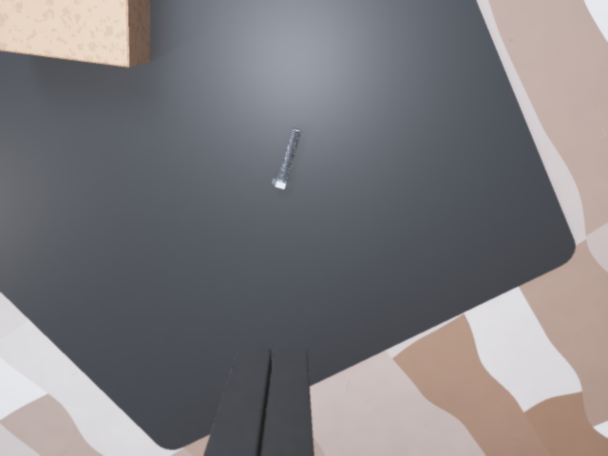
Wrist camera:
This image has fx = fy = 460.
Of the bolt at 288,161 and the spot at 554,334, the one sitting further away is the spot at 554,334.
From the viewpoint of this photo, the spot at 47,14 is 219 mm away.
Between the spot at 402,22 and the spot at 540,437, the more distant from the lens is the spot at 540,437.
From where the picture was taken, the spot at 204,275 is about 319 mm away.
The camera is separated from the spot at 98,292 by 323 mm.
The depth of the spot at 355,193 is 296 mm.
